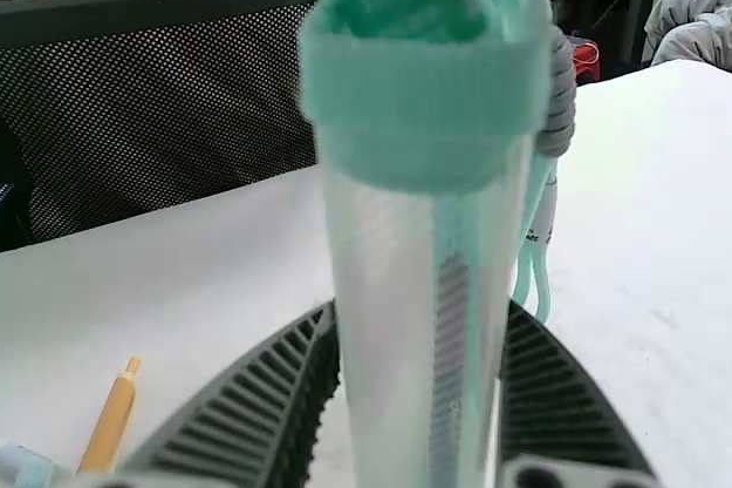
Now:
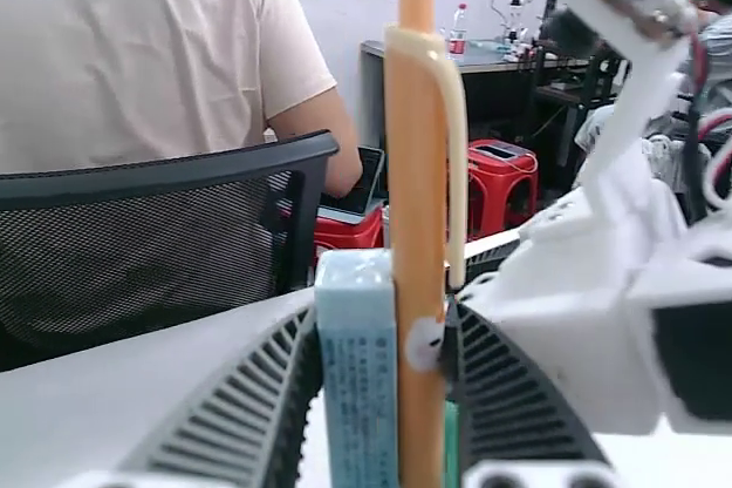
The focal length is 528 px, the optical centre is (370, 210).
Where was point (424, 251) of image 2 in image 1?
moved
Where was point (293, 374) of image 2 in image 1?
on the gripper
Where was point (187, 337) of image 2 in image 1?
[228, 207]
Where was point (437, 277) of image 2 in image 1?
moved
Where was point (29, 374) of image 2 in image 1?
[62, 252]
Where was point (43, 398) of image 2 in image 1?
[77, 272]
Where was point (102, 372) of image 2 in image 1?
[138, 244]
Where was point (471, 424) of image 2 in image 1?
on the gripper
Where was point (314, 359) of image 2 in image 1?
on the gripper
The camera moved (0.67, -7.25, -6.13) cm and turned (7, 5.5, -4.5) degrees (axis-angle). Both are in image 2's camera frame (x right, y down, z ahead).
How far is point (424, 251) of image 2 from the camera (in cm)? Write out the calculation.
In image 1: it moved, so can't triangulate
Depth by eye ~ 10.6 cm
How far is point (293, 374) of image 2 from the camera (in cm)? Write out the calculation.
In image 1: it moves with the camera, so can't triangulate
Depth by eye ~ 10.1 cm
